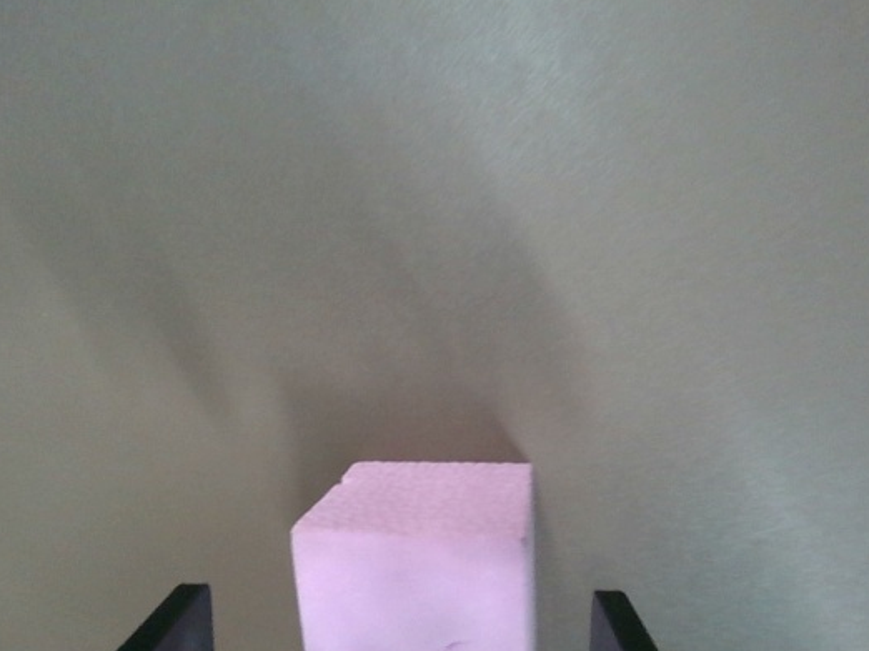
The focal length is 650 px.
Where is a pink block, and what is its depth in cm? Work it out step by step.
Location: (413, 556)
Opposite edges: (300, 612), (533, 612)
Size in pixels = 533 - 300 = 233 px
Real size ≈ 6.0 cm
Distance = focal length × real size / size in pixels = 650 × 6.0 / 233 = 16.7 cm
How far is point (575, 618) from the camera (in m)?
0.219
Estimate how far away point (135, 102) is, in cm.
21.1
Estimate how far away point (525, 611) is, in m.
0.158
